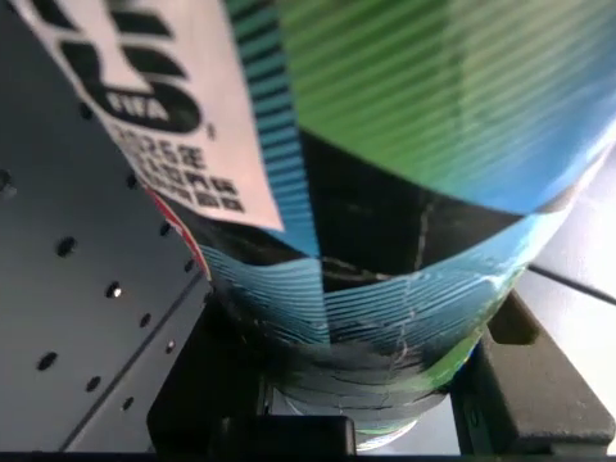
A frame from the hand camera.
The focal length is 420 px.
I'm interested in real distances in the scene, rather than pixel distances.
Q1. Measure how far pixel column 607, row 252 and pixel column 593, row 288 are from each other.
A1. 2.6cm

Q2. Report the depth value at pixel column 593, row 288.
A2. 20.8cm

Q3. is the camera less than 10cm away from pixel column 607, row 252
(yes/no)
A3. No

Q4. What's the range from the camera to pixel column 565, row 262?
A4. 21.7cm

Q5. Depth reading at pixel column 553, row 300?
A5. 20.5cm

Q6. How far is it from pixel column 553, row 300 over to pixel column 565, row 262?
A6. 2.5cm

